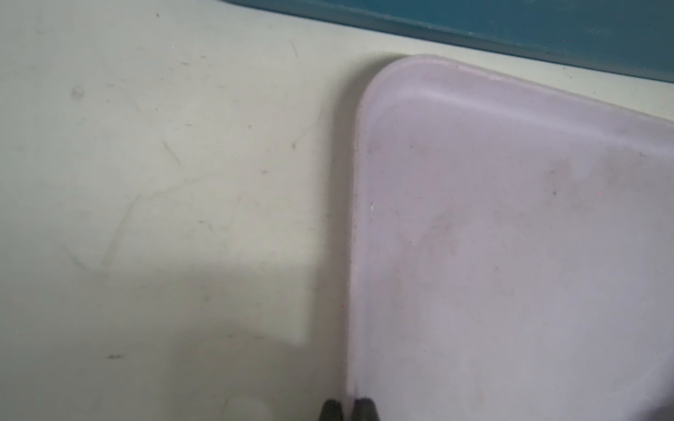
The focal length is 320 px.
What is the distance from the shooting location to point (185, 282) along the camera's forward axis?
94 mm

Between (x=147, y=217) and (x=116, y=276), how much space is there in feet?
0.057

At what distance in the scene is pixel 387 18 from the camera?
127 millimetres

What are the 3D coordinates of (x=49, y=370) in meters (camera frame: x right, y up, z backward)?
(-0.074, -0.039, -0.081)

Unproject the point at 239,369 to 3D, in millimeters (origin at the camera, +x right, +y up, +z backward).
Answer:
(-29, -44, -93)

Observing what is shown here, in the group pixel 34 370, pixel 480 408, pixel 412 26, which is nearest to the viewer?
pixel 34 370

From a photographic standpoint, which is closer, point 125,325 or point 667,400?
point 125,325

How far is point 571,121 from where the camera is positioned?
141 mm

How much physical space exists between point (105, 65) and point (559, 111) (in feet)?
0.554

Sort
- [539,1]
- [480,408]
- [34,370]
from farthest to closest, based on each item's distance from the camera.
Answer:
[539,1] > [480,408] > [34,370]

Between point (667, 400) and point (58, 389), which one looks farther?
point (667, 400)

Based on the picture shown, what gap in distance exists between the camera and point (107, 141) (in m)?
0.096

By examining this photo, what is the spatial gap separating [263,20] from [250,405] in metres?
0.119

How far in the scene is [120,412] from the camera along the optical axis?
0.273 feet

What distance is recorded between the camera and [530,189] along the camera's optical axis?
0.415 ft

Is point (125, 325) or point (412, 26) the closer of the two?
point (125, 325)

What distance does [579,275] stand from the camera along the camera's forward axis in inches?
4.84

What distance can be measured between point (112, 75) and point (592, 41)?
0.207 meters

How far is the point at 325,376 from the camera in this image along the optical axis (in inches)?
3.87

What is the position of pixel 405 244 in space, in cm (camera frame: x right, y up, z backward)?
(2.4, -1.1, -11.0)

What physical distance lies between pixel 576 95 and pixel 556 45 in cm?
2.8

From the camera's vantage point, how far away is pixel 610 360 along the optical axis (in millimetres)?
117

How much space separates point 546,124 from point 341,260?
106mm
